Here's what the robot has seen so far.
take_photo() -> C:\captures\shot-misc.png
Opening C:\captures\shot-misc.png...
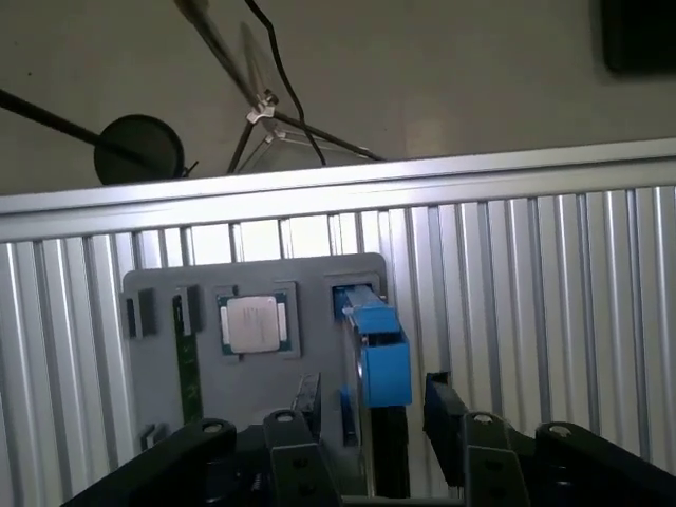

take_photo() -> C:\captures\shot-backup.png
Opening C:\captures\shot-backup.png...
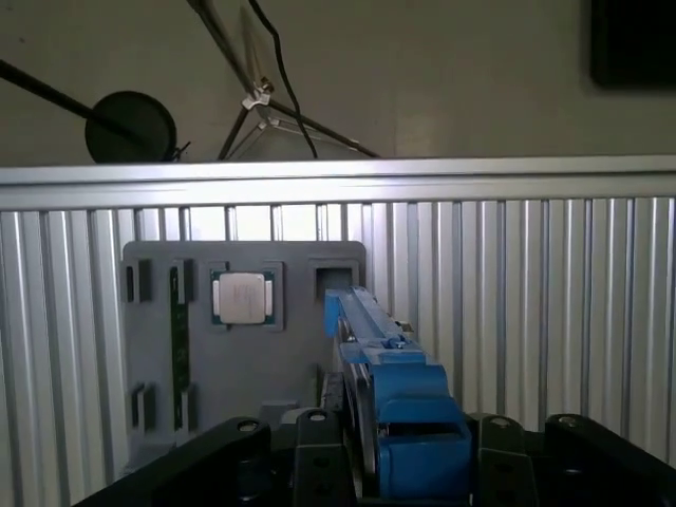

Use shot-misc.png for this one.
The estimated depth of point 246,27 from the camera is 112.0 cm.
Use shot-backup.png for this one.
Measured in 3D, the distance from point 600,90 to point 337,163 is 120.2 cm.
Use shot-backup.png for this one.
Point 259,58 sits 113.8 cm from the camera.
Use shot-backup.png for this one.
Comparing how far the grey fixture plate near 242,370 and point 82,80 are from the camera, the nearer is the grey fixture plate near 242,370.
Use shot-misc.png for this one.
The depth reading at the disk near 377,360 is 17.4 cm.
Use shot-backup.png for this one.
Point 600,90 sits 119.4 cm from the camera.
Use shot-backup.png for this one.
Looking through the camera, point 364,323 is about 15.8 cm away.
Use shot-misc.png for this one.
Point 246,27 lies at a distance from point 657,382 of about 118.6 cm.
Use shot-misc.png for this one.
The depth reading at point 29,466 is 33.6 cm.
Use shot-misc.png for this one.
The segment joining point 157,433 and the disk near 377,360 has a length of 23.0 cm.
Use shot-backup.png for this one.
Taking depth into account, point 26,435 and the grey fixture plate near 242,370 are 20.1 cm apart.
